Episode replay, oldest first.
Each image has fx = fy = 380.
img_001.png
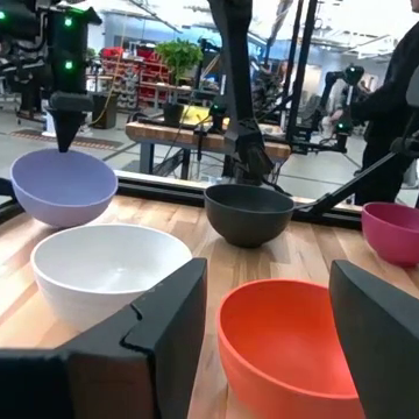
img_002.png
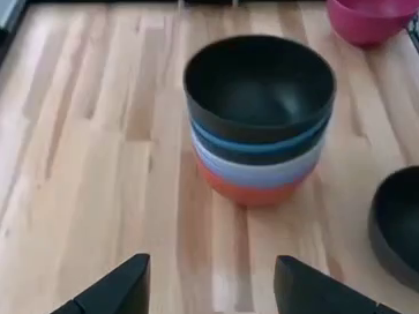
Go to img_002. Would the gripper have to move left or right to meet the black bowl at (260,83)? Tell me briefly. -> Right!
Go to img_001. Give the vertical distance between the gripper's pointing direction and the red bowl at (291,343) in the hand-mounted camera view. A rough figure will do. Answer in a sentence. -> You need 195 millimeters down.
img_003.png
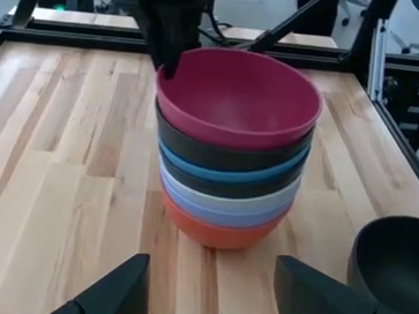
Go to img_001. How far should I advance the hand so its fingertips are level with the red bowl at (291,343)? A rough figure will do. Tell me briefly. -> 213 millimeters along the approach axis.
